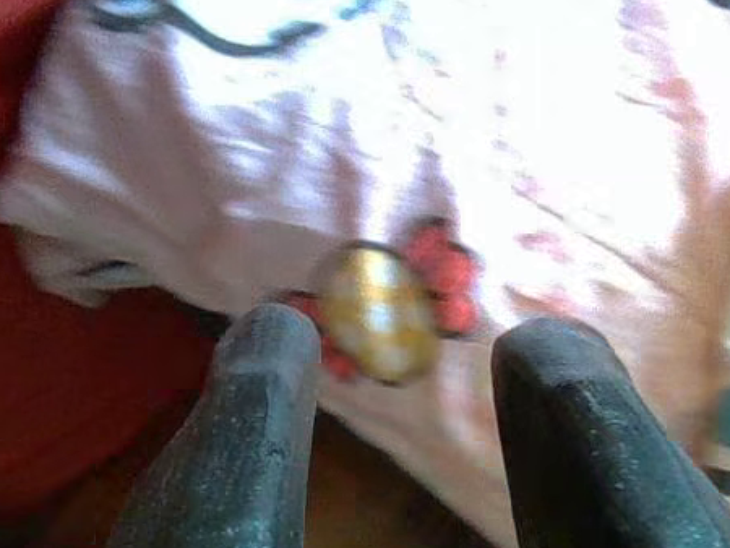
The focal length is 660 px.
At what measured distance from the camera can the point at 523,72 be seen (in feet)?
1.071

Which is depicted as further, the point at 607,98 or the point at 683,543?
the point at 607,98

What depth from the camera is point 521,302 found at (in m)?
0.296

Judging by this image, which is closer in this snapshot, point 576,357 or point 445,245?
point 576,357

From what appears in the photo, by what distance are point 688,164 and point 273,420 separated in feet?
0.928

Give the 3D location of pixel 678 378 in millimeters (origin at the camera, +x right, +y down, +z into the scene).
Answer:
(129, 43, 267)

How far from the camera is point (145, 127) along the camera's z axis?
344 millimetres

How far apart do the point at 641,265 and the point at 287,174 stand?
6.64 inches

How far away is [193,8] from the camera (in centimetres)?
34.3

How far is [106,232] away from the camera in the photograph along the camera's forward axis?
1.254ft

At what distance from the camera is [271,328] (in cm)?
9.3

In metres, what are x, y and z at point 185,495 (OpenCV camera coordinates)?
(-0.017, 0.020, 0.058)

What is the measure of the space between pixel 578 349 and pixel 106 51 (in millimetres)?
336

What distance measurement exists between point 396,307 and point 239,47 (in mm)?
155

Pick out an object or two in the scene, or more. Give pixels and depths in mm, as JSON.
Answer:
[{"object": "pink quilt", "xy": [536, 135], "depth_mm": 315}]

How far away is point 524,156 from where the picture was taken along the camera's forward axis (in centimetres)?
31.1

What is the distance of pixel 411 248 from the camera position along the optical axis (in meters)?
0.308

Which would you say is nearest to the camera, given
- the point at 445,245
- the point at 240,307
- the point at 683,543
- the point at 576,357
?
the point at 683,543
